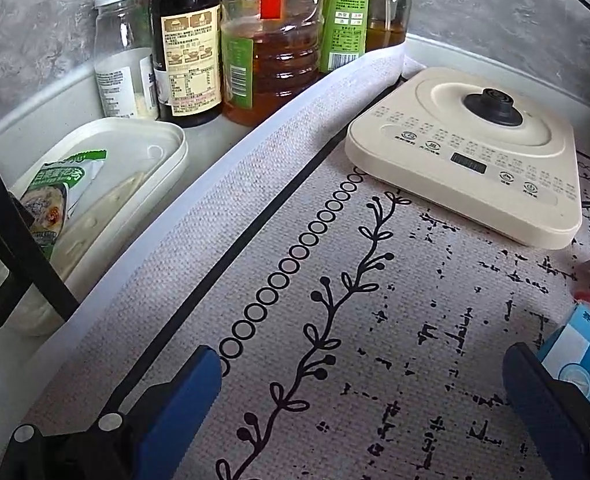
viewer distance to point (x=589, y=204) = 0.208 m
point (x=571, y=124) camera distance = 0.284 m
farther of point (x=204, y=122) and point (x=380, y=340) = point (x=204, y=122)
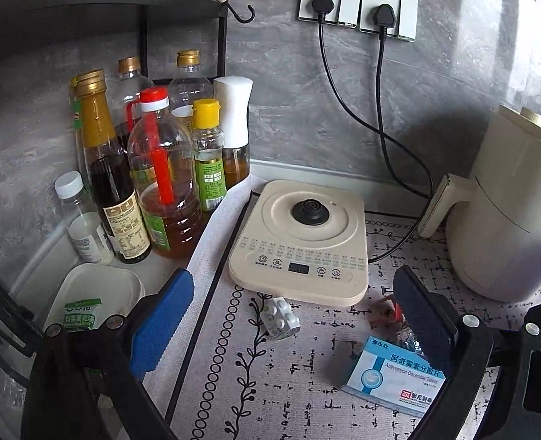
viewer distance to point (x=291, y=58) = 0.327 m
point (x=246, y=311) camera distance = 0.280 m
farther of point (x=399, y=334) and point (x=327, y=182) = point (x=327, y=182)
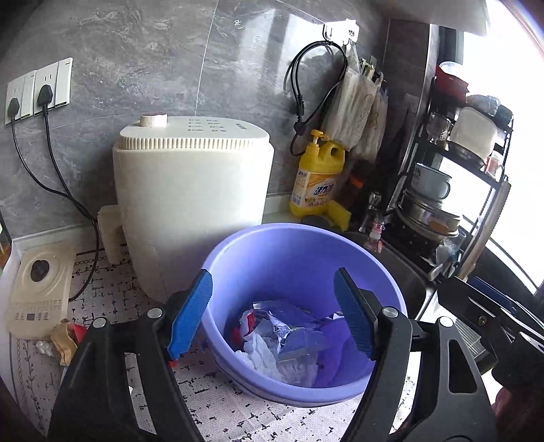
viewer distance to point (x=346, y=335) = 0.222 m
point (x=253, y=145) camera distance = 0.207 m
farther of point (x=219, y=253) and point (x=240, y=298) = point (x=240, y=298)
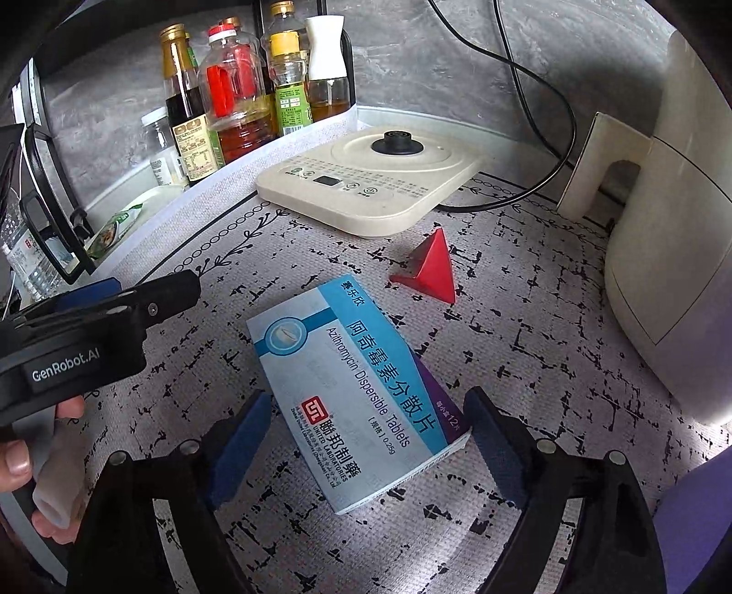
viewer distance to point (x=244, y=338) = 0.160 m
point (x=444, y=161) camera distance = 0.244 m
farther of point (x=357, y=442) and point (x=576, y=315) = point (x=576, y=315)
